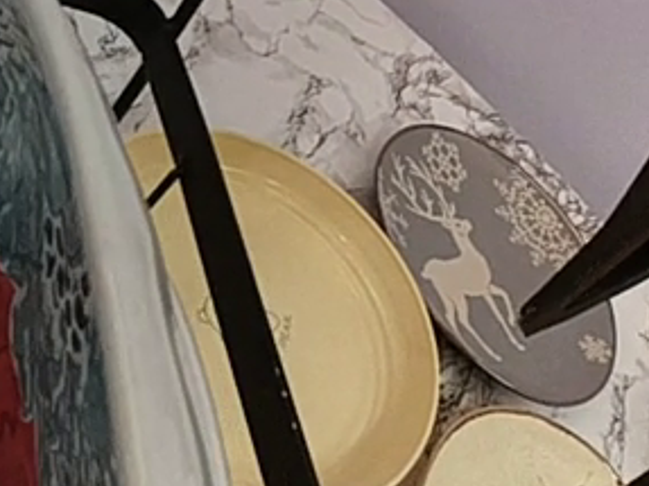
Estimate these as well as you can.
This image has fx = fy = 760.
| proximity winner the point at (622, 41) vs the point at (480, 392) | the point at (480, 392) |
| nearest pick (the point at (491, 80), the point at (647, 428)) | the point at (647, 428) |
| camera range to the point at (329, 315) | 15.2 inches |
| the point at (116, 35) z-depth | 16.8 inches |
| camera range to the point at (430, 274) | 17.5 inches |
